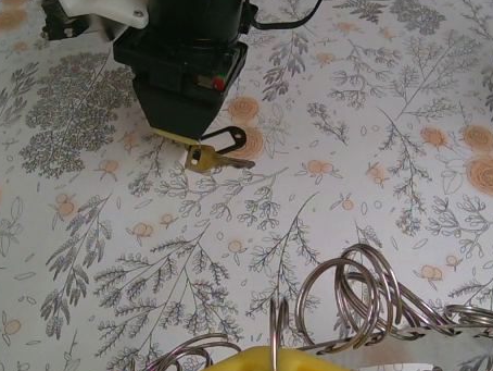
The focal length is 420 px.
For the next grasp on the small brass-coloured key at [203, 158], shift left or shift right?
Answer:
left
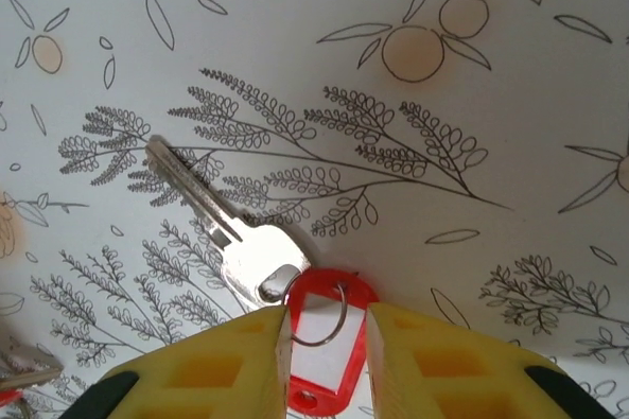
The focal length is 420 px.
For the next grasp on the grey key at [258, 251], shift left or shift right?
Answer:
left
